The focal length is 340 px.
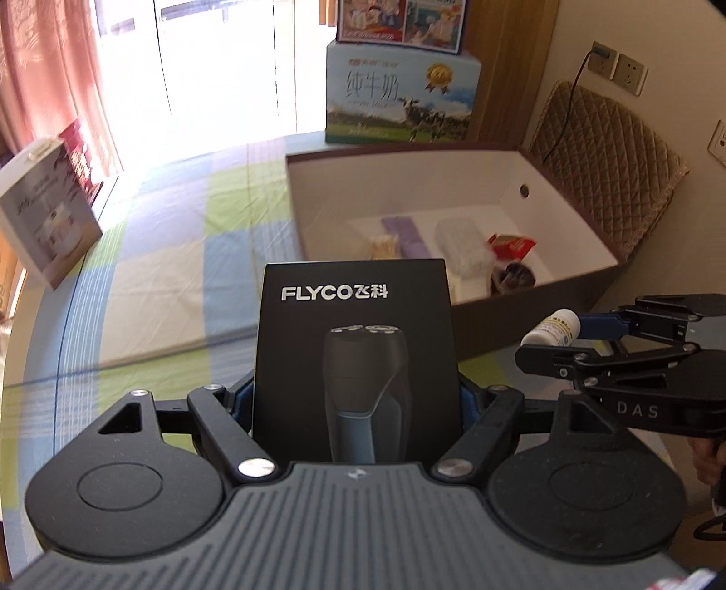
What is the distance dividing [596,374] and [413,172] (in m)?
0.360

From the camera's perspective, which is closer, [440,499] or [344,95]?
[440,499]

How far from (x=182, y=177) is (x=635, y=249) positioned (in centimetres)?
98.4

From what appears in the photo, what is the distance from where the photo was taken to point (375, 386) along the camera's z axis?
112 mm

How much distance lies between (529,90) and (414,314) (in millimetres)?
978

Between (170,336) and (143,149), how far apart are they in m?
1.400

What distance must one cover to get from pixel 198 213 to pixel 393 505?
517 mm

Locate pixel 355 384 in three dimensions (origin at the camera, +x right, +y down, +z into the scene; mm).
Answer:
(-1, 32, 112)

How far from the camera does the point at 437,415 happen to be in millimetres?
111

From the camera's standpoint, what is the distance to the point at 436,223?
1.565 feet

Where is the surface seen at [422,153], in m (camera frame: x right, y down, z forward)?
(0.084, -0.176, 0.408)

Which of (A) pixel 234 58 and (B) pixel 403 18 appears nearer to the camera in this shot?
(B) pixel 403 18

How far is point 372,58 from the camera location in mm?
482

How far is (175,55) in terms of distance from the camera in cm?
108.7

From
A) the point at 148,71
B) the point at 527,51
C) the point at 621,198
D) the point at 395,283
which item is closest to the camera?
the point at 395,283

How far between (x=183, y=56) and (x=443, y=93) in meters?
1.321

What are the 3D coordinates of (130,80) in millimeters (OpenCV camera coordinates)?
(-984, -907, 1007)

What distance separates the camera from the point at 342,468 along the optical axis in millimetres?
60

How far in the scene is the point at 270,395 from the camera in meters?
0.114

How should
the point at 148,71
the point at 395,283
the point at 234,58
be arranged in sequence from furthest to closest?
the point at 234,58 > the point at 148,71 > the point at 395,283

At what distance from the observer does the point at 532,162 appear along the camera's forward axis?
1.356 ft

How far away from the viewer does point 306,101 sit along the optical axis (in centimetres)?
152.0

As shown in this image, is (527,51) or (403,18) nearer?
(403,18)
